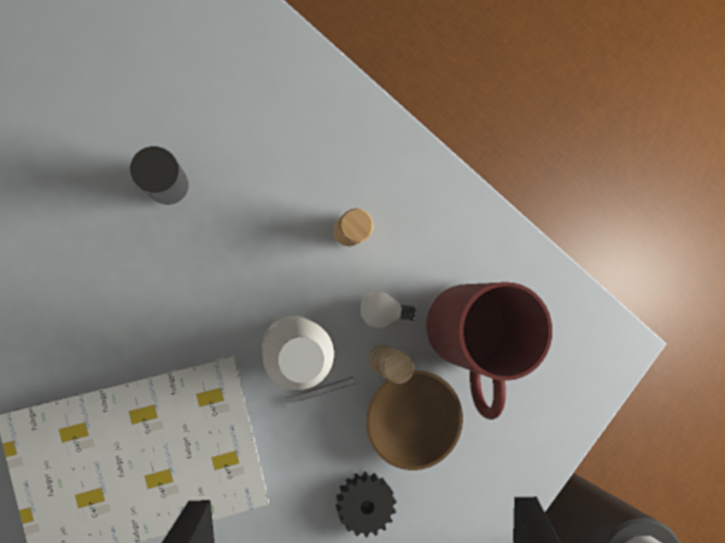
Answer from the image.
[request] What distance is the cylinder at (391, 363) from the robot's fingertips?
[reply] Estimated at 33.3 cm.
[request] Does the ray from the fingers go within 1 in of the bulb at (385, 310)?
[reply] No
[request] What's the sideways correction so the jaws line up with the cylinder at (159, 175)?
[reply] It comes to 16.0 cm to the left.
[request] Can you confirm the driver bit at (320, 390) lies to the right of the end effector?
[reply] No
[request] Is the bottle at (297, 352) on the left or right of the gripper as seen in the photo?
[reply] Confirmed: left.
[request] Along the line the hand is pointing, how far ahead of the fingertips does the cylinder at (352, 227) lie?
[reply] Close to 36.2 cm.
